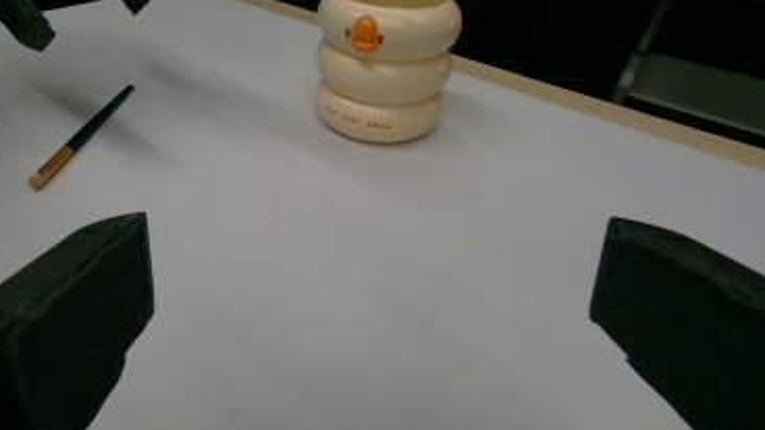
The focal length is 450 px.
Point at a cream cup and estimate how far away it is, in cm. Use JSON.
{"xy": [385, 19], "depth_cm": 28.7}
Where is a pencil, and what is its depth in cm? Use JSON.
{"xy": [40, 177], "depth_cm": 28.7}
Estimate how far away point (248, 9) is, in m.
0.598
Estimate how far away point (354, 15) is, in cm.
29.4
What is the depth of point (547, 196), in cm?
30.0
